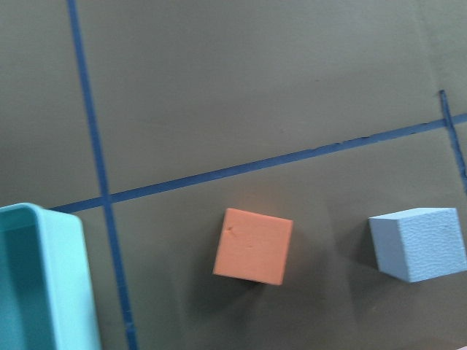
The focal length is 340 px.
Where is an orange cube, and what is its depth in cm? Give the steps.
Position in the image: (253, 245)
Edge pixels: (220, 240), (287, 254)
Apparent size = √((287 - 220)² + (254 - 240)²) = 68 px
Real size ≈ 6.4 cm
Depth = focal length · real size / apparent size = 340 · 6.4 / 68 = 32.0 cm
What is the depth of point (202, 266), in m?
0.367
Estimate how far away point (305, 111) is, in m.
0.391
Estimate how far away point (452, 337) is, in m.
0.373
